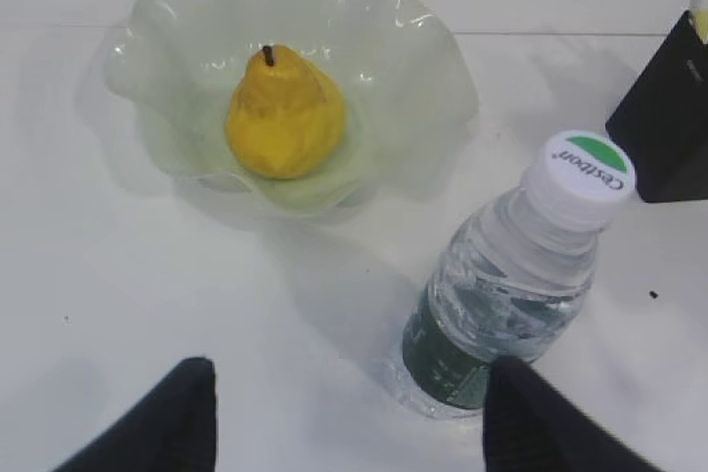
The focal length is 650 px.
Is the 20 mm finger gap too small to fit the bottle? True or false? True
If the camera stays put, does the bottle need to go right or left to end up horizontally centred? Left
